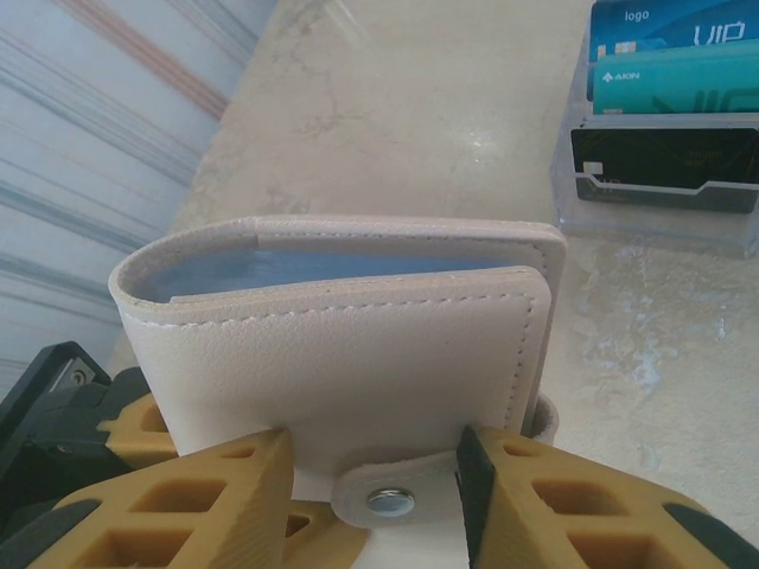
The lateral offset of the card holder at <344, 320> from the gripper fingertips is 0.006 metres to the left.
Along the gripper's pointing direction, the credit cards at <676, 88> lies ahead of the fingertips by 0.199 metres.
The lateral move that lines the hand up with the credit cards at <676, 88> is 0.156 metres to the right.
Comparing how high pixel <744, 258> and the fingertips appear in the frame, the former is higher.
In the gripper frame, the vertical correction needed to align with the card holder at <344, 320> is 0.035 metres up.
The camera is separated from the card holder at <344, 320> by 0.072 metres.
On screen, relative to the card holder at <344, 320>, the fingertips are lower.
